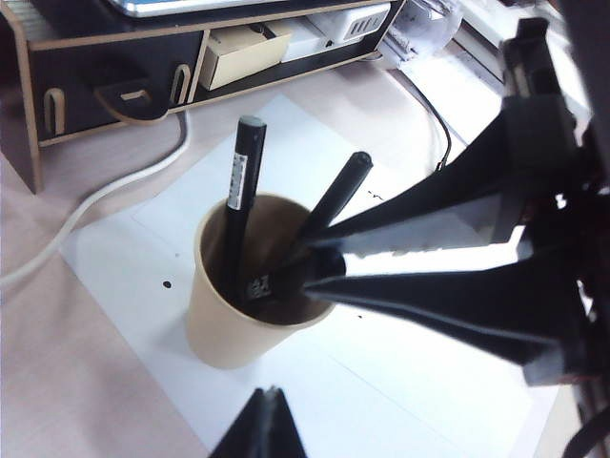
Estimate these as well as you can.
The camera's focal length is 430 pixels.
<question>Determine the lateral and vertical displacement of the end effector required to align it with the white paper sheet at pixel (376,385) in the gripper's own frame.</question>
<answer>Right 51 mm / down 157 mm.</answer>
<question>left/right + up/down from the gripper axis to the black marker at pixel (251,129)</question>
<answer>Left 20 mm / up 25 mm.</answer>
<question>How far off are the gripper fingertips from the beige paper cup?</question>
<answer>122 mm.</answer>
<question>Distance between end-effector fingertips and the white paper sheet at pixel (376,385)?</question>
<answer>218 mm.</answer>
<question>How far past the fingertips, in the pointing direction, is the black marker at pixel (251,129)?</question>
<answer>126 mm.</answer>
